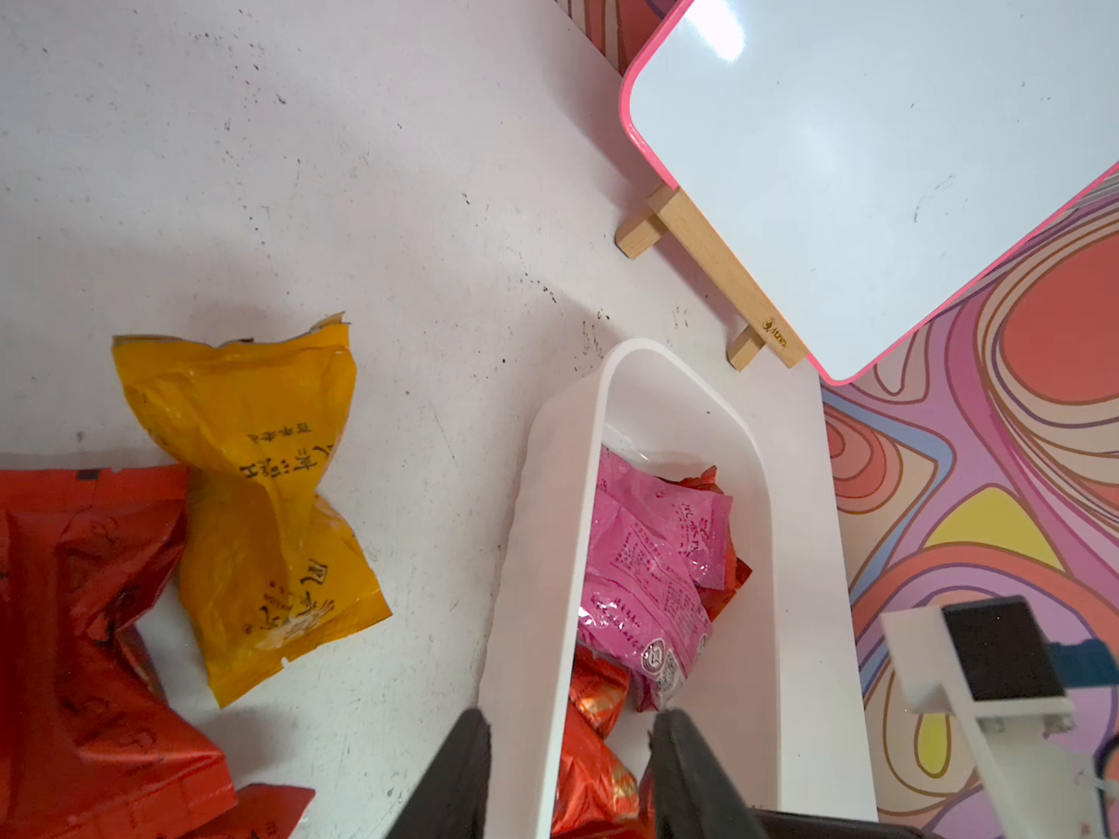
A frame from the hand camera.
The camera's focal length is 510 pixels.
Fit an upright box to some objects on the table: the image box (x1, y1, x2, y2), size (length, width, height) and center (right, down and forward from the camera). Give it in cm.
1. yellow snack packet: [113, 315, 391, 707]; [8.9, 5.1, 5.6]; [-8.7, 2.6, 15.3] cm

